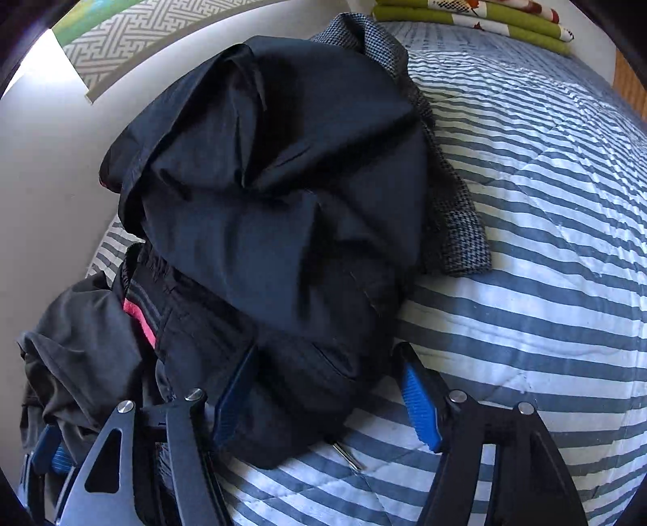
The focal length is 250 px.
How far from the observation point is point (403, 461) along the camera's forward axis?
9.4 cm

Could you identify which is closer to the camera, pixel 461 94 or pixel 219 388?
pixel 219 388

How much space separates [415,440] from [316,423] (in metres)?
0.049

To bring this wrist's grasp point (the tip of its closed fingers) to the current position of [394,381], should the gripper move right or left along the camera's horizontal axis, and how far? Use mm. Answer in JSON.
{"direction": "right", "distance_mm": 33}

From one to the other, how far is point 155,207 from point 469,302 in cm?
17.2

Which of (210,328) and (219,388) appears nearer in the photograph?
(219,388)

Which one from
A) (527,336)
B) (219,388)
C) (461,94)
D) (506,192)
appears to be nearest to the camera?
(219,388)

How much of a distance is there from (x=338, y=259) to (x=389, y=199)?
3.1 centimetres

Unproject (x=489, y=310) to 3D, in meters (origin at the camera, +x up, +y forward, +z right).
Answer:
(-0.015, 0.110, 0.087)

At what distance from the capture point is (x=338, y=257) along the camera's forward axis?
0.316 ft

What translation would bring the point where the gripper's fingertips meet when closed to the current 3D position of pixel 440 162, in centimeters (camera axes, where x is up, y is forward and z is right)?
(11.2, 0.4, 7.2)

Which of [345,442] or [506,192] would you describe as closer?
[345,442]

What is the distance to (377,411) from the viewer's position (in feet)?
0.356

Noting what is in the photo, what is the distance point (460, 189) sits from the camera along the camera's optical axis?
128mm

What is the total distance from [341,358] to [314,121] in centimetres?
9.6

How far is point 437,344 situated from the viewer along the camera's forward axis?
11.3 cm

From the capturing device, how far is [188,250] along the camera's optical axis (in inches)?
4.13

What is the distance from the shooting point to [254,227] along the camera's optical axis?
0.319 feet

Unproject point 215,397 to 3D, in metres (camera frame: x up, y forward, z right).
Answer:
(-0.038, 0.071, -0.036)

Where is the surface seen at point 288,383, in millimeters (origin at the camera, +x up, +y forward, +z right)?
(-44, 102, -15)

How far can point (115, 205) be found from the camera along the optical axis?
0.380 metres

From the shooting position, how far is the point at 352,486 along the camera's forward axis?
0.310 ft

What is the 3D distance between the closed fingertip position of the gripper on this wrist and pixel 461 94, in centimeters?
30.2

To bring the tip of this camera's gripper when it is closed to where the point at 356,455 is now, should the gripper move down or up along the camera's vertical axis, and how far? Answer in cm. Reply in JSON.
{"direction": "down", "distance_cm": 4.9}

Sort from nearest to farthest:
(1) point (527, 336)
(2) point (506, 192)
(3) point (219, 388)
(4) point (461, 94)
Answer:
(3) point (219, 388)
(1) point (527, 336)
(2) point (506, 192)
(4) point (461, 94)

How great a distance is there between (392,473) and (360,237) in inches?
4.38

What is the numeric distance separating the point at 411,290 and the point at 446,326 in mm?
27
